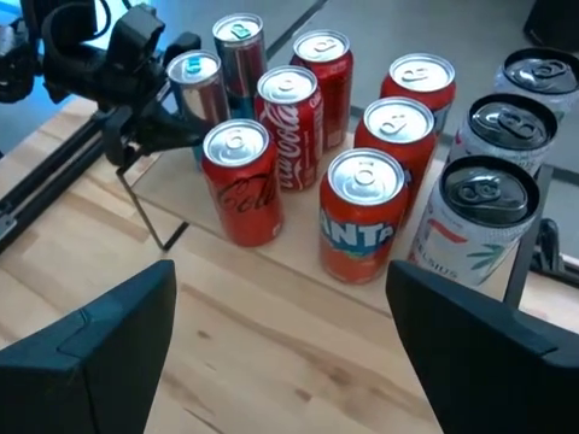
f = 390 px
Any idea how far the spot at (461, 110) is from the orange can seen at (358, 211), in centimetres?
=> That's roughly 184.4cm.
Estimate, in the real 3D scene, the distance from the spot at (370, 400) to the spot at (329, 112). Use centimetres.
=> ~32.3cm
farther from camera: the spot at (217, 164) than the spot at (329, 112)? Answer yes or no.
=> no
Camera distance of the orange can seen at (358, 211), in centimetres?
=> 28.5cm, roughly.
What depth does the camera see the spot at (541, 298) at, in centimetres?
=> Around 51.2cm.
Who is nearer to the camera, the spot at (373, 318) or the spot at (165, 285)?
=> It's the spot at (165, 285).
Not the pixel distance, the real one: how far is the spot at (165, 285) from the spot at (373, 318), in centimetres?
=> 45.3cm or so.
